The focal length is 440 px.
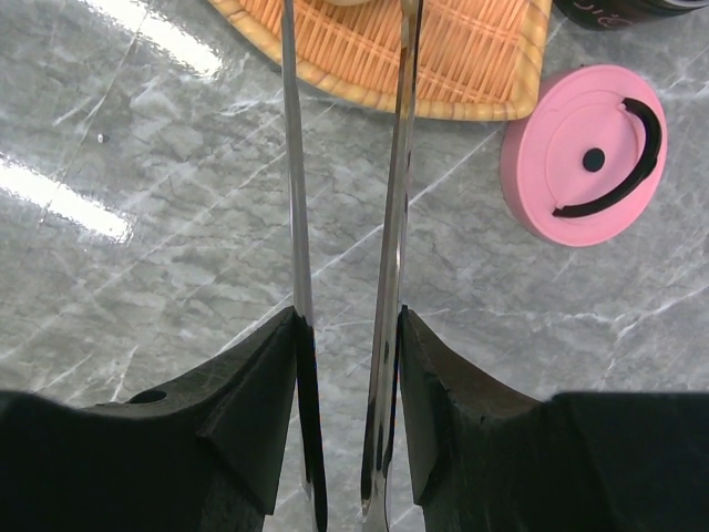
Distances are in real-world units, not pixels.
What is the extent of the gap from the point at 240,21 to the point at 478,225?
0.20 m

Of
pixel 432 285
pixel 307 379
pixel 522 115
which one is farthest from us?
pixel 432 285

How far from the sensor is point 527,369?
35.8 cm

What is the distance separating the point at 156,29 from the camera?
23.0 cm

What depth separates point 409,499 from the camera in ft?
1.18

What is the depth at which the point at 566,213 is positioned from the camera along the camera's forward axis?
0.968 feet

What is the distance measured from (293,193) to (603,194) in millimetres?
217

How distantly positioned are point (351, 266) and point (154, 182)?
13.0cm

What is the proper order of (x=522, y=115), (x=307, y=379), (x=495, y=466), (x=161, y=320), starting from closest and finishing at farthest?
(x=495, y=466) → (x=307, y=379) → (x=522, y=115) → (x=161, y=320)

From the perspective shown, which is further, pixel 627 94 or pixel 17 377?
pixel 627 94

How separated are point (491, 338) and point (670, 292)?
174 millimetres

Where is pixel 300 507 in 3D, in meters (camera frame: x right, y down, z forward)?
(-0.048, 0.189, 0.336)

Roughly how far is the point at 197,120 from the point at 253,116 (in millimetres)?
31

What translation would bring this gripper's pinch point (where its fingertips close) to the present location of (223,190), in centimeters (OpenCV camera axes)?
(-7.8, -6.2, 11.1)

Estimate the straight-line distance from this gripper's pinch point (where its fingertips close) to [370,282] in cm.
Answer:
15.2

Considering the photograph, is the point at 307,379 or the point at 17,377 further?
the point at 17,377

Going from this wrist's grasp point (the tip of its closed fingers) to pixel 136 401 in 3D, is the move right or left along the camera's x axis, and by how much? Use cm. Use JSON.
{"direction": "left", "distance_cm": 3.2}

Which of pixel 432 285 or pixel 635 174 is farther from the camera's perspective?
pixel 432 285

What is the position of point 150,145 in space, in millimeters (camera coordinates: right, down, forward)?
(-120, -67, 244)

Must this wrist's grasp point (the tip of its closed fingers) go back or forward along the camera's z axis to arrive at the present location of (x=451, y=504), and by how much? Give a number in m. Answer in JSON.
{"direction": "back", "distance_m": 0.081}

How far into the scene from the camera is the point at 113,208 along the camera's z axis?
0.25 m

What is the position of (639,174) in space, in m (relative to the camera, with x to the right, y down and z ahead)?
(0.168, -0.054, 0.262)

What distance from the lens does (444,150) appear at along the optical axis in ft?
0.95

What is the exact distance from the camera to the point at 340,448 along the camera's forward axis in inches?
13.07

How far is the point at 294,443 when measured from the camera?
320mm

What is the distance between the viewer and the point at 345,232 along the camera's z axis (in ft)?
0.94
